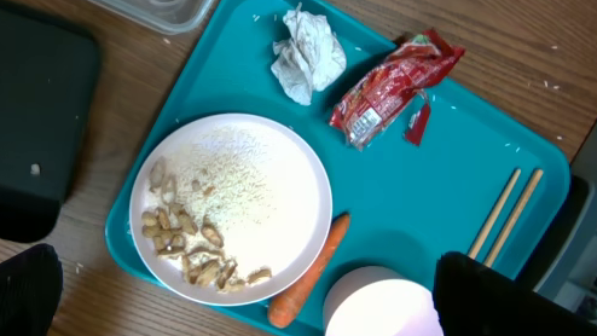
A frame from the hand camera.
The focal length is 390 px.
Prompt: what's the forward distance to the teal tray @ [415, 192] from the fingertips along the tool axis
Response: Around 0.261 m

Prompt: Is the white tissue positioned to the left or right of the gripper in this frame?
Response: Right

Prompt: how far is the hand from the white bowl @ [302, 173] at the finger tips
Response: Around 0.281 m

Prompt: What is the forward (approach-axis) distance from the jaw tips to the white tissue?
Response: Around 0.246 m

Prompt: Relative to my fingertips, how far to the side is the teal tray?
Response: Right by 0.170 m

Prompt: how far to the red wrapper from the fingertips
Response: Around 0.311 m

